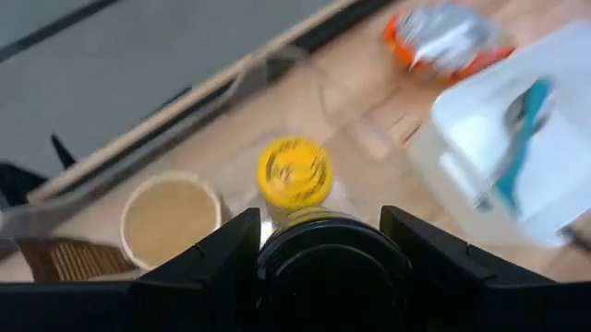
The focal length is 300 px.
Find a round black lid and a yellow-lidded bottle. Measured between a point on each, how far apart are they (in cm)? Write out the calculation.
Round black lid: pixel (332, 268), depth ≈ 7.0 cm
Yellow-lidded bottle: pixel (294, 172), depth ≈ 18.9 cm
Offset in the image plane ≈ 2.4 cm
Depth offset = 18.9 − 7.0 = 11.9 cm
Total distance = √(offset in the image plane² + depth offset²) = √(2.4² + 11.9²) = 12.1 cm
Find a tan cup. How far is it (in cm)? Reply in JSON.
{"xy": [171, 217], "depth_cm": 17.7}
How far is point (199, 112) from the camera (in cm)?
31.6
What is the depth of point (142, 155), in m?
0.297
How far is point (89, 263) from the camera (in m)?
0.171
